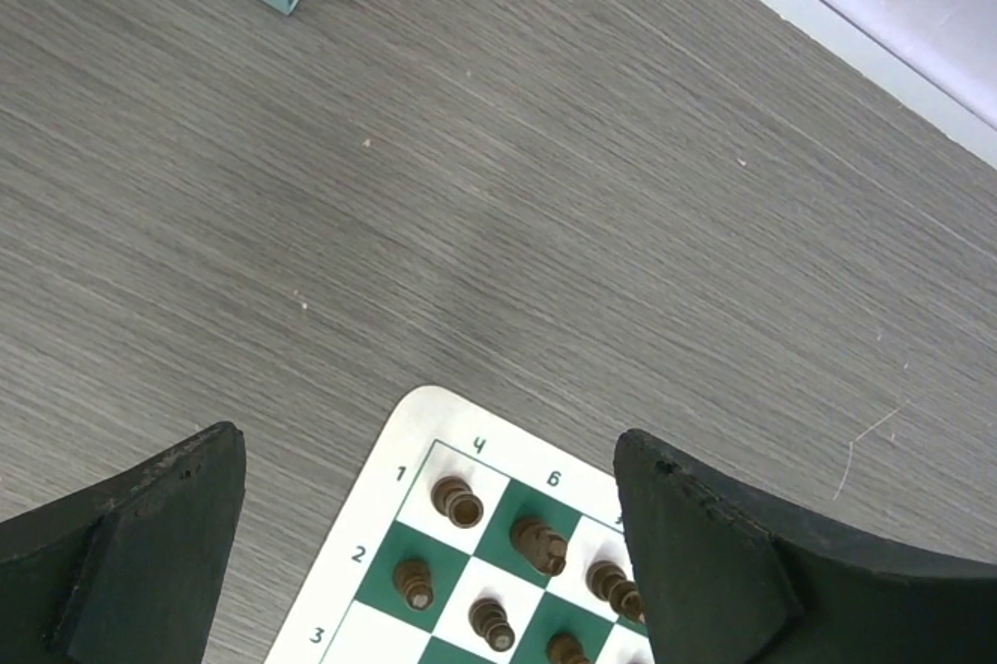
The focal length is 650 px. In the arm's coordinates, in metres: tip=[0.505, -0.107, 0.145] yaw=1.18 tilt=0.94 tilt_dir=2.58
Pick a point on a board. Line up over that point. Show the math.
Board: at (374, 660)
Where the gripper would land: (368, 421)
Gap right in the picture ~ 0.003 m
Gap up in the picture ~ -0.099 m
Picture right, in the arm's axes = (cos(yaw), sin(yaw)) = (cos(1.18), sin(1.18)) = (0.381, 0.925)
Picture up, in the arm's axes = (-sin(yaw), cos(yaw)) = (-0.925, 0.381)
Move = gap right * picture right + gap up * picture up = 0.003 * (0.381, 0.925) + (-0.099) * (-0.925, 0.381) = (0.093, -0.035) m
New position = tip + move = (0.505, -0.107) + (0.093, -0.035) = (0.598, -0.142) m
Length of the move = sqrt(0.093**2 + (-0.035)**2) = 0.099 m
Already lined up (within 0.02 m)? 0.099 >= 0.02, so no
